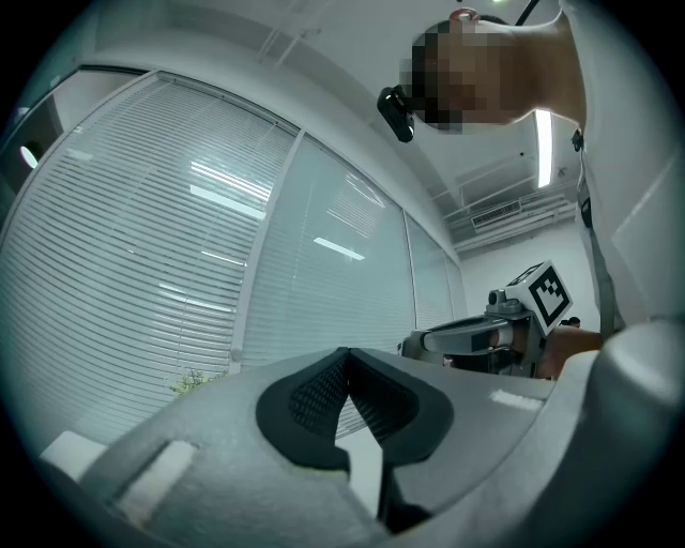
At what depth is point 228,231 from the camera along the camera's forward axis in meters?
0.475

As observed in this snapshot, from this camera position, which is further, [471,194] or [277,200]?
[471,194]

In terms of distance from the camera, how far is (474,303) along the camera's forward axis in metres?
2.415

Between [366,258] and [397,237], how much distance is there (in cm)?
48.2

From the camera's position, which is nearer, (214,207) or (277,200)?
(214,207)

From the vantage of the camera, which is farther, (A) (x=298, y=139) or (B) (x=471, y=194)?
(B) (x=471, y=194)

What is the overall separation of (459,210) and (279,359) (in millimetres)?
3283

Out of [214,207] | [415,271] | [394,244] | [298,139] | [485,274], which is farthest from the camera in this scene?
[485,274]

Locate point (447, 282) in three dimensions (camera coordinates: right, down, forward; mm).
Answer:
(1371, 124, 1907)

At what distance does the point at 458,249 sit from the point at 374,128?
2.583m

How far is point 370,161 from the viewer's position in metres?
1.295

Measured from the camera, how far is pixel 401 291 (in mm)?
1065

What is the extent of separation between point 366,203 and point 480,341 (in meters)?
1.078

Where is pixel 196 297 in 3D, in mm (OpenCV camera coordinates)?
(-426, 71, 369)

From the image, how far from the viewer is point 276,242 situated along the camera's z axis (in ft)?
1.923

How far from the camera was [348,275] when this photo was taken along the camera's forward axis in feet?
2.572

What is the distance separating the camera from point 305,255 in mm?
657

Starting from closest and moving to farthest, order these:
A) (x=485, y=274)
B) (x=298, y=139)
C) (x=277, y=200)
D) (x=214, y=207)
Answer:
(x=214, y=207), (x=277, y=200), (x=298, y=139), (x=485, y=274)

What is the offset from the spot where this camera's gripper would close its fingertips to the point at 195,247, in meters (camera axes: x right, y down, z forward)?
(-0.468, -0.131, 0.284)

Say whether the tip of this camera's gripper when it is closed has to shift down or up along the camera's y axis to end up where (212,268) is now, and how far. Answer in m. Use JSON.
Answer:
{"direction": "up", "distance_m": 0.067}

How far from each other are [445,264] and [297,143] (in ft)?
7.168

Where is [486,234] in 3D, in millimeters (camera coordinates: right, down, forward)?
(2497, -661, 2242)

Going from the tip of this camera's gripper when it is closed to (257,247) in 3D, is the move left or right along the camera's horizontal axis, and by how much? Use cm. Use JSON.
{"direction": "left", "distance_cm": 31.2}

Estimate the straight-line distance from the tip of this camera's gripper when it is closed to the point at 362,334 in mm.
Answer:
683

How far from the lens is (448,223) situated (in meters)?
2.836

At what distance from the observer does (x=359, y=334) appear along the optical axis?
2.395 ft

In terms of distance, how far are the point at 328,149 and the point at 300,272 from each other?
898mm
